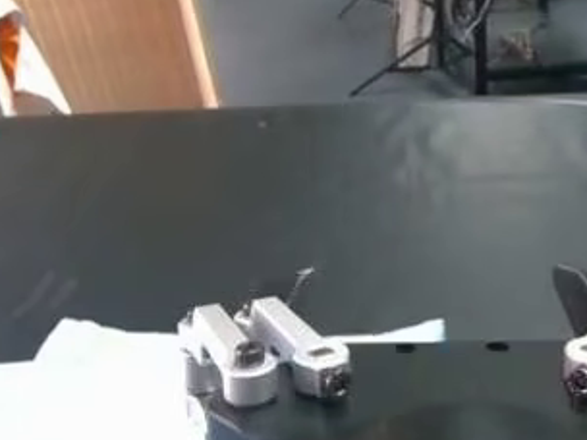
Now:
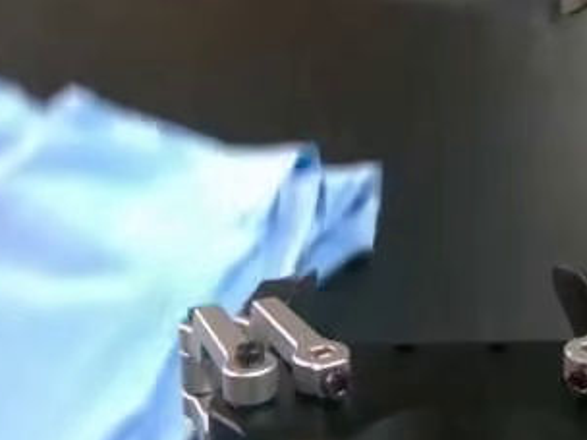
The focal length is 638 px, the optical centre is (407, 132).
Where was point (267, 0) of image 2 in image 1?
[14, 141]
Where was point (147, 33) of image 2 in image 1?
out of view
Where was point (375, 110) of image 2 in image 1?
[105, 246]
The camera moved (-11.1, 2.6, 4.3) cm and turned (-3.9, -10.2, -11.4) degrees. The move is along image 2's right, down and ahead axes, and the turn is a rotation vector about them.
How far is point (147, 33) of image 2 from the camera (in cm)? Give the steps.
Match in image 1: out of view, so can't triangulate
Depth ≈ 50.6 cm
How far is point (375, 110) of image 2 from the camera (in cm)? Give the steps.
Match in image 1: (105, 246)
Lens distortion: small
With the camera's turn undone = (105, 246) rotated by (3.9, 10.2, 11.4) degrees = (225, 149)
Disparity in x = 225 - 375 = -150 px
Pixels from centre = 225 - 407 = -182 px
Depth = (focal length · move right - pixels from centre · move ahead) / disparity = (638 · (-11.1) - (-182) · 4.3) / (-150) = (-7081.8 - (-782.6)) / (-150) = -6299.2 / (-150) = 42.0 cm
